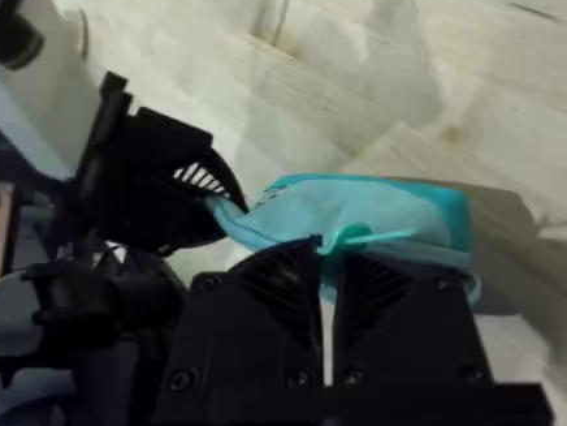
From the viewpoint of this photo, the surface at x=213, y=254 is 20 inches away.
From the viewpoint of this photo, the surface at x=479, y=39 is 12 inches away.
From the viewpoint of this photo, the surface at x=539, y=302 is 11 inches away.
